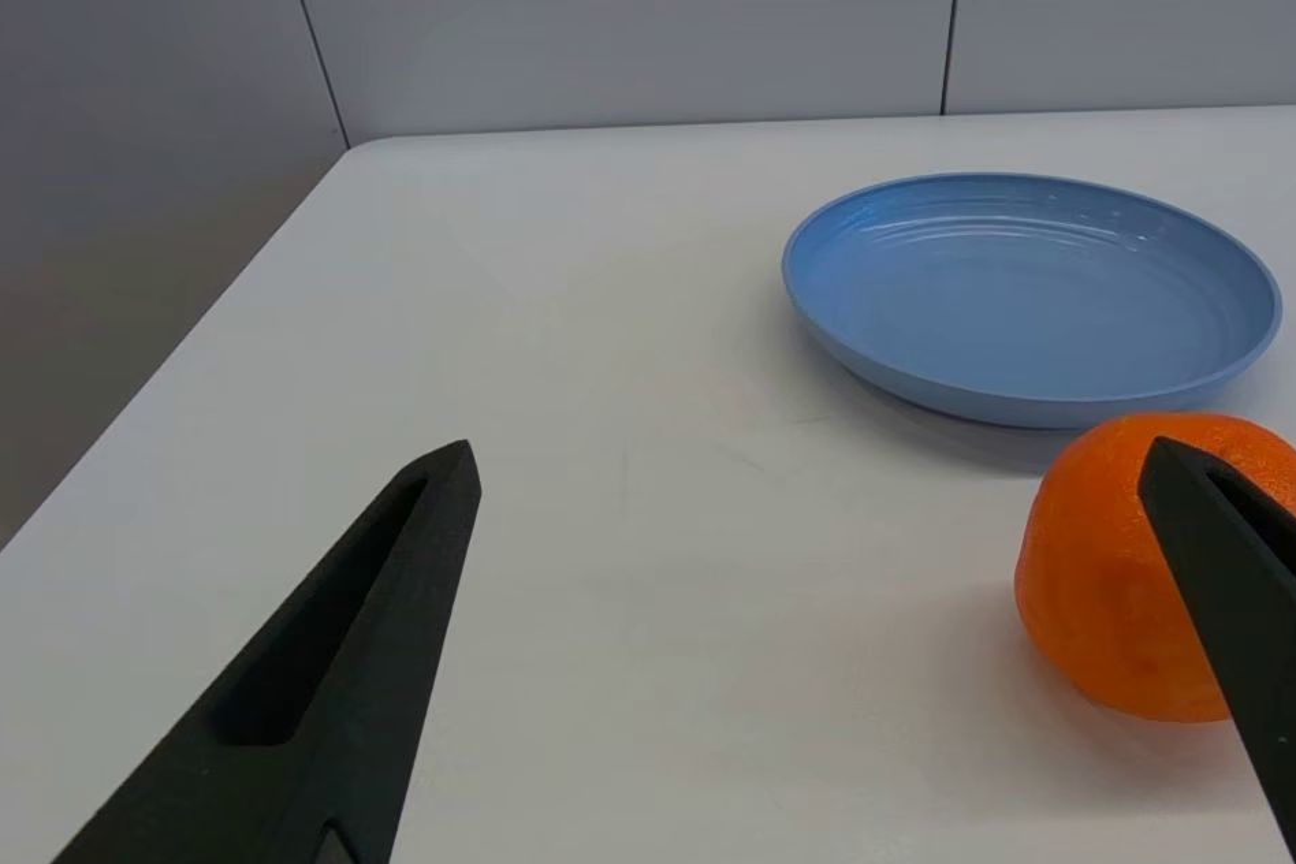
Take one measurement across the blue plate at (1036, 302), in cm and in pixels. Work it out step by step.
Actual size ≈ 19.4 cm
Edges: (783, 272), (1275, 330)
Size in the image = √((1275 − 783)² + (330 − 272)²) = 495 px
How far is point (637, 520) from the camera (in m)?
0.30
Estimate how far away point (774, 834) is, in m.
0.21
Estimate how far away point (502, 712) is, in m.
0.24
